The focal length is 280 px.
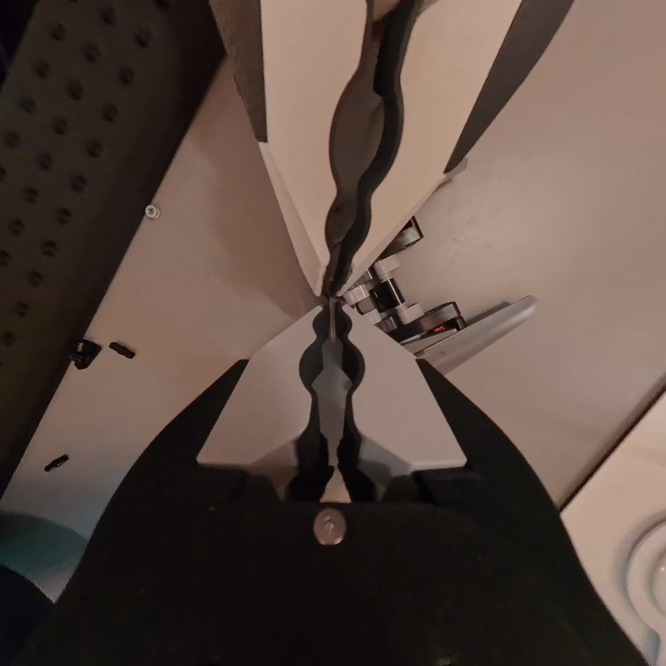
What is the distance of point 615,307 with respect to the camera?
16.3cm

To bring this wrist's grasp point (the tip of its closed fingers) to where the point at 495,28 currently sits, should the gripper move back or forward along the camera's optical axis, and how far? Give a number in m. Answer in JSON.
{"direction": "back", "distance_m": 0.081}

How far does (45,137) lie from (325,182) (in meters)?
0.19

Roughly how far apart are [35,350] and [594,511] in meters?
0.36

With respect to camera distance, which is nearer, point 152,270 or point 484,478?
point 484,478

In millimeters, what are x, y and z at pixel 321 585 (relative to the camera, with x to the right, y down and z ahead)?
(-2, 39, 43)

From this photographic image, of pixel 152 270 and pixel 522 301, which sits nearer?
pixel 522 301

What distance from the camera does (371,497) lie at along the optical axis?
0.19 meters

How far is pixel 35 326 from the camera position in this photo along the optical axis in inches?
6.90

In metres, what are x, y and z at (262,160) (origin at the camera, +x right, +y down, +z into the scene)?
(-0.044, -0.107, 0.173)

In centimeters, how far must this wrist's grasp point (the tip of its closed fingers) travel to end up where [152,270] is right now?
12.8

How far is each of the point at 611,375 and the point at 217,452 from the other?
0.714 ft

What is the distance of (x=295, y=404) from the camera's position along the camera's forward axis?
0.255 feet

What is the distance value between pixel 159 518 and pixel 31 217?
0.697 ft

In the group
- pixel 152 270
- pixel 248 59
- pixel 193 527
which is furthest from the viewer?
pixel 152 270

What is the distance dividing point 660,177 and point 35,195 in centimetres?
35.8

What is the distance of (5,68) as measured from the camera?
0.728ft

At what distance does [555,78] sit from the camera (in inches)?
6.10

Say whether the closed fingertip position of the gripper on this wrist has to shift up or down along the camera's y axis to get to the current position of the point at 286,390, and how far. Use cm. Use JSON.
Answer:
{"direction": "down", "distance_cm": 3.2}

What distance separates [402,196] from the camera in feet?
0.32

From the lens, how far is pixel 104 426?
198 millimetres

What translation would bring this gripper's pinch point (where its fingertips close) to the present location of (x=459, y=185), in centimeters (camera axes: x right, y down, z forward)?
(7.4, -7.2, 1.2)

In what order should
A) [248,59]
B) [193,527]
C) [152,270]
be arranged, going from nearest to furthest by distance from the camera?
[193,527] < [248,59] < [152,270]

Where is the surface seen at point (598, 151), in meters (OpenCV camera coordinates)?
(0.149, -0.102, 0.156)

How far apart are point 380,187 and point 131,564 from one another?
11.1 centimetres

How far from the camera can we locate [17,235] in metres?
0.17
